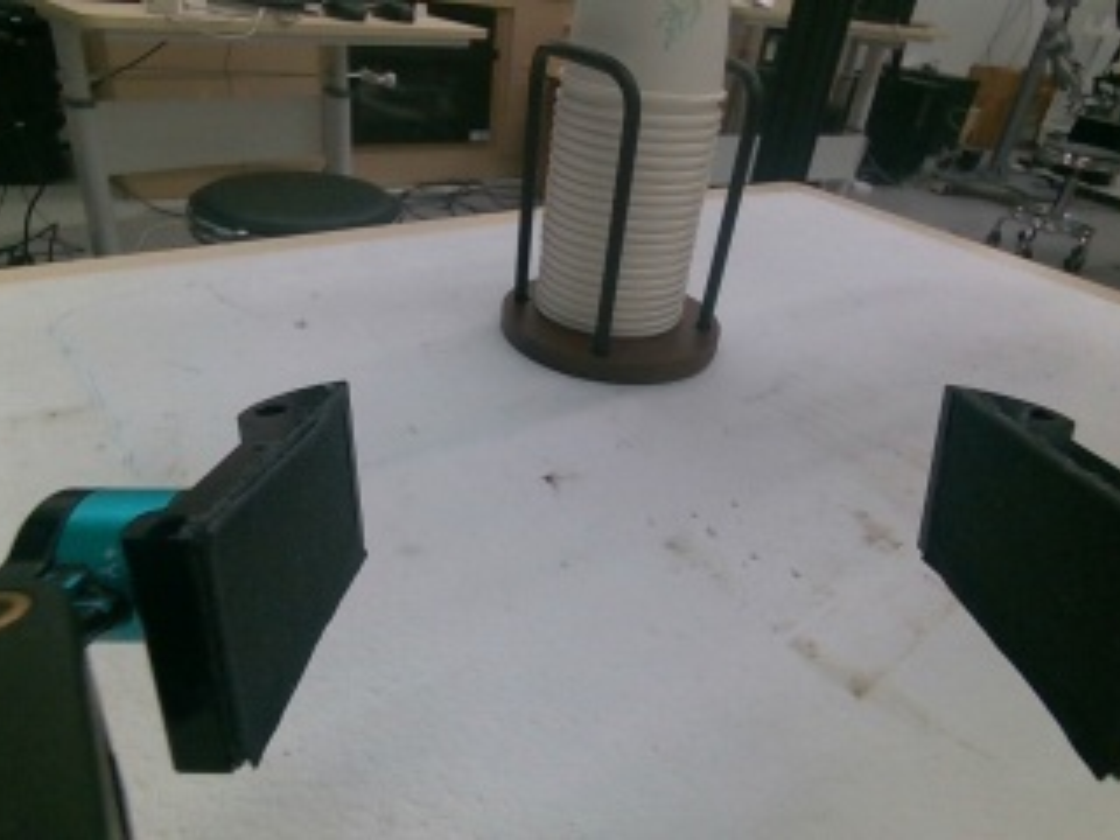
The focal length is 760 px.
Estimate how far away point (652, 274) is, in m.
0.341
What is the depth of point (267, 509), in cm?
7.8
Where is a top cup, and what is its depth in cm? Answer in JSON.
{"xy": [663, 36], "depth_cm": 28.9}
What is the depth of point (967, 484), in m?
0.093
